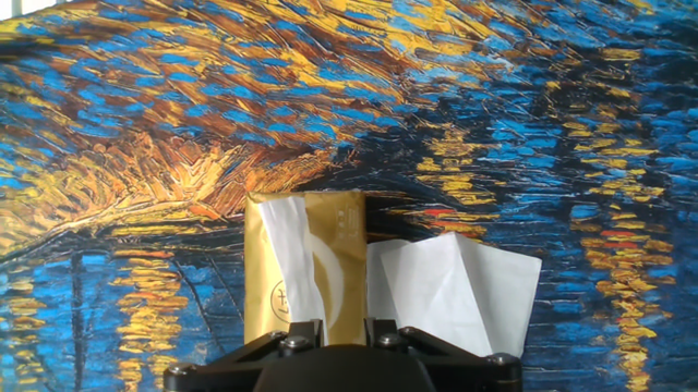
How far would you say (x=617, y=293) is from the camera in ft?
1.301

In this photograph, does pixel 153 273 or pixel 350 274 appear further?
pixel 153 273

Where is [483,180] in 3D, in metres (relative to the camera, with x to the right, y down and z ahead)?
(0.108, -0.010, 0.404)

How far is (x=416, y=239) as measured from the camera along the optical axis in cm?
40.1

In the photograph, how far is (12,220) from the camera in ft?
1.338

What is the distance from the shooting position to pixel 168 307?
399 millimetres

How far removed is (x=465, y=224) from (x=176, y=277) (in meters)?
0.239

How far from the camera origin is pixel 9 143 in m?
0.413

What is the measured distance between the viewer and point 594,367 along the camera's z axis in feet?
1.285

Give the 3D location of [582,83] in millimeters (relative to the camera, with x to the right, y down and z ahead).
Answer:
(192, -90, 411)

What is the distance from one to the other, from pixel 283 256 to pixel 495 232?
194 mm

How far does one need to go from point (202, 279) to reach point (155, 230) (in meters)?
0.056

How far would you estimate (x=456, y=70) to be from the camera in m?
0.413

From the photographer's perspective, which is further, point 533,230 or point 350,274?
point 533,230

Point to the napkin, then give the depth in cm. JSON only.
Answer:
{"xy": [289, 256], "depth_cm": 28.7}

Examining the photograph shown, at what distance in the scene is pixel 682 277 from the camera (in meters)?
0.397

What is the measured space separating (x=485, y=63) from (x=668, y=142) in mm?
162

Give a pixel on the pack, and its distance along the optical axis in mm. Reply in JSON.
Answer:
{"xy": [340, 240], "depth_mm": 348}
